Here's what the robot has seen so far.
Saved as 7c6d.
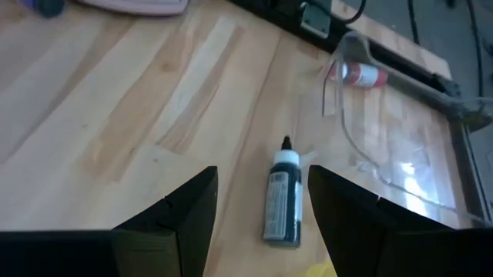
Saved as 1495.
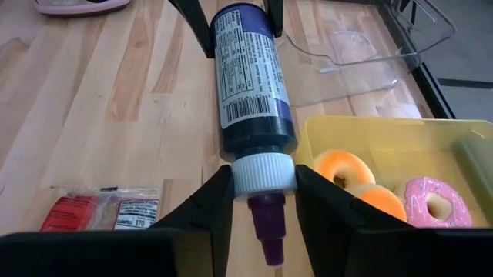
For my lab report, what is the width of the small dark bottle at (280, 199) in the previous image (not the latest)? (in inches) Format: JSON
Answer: {"result_in": 1.4}
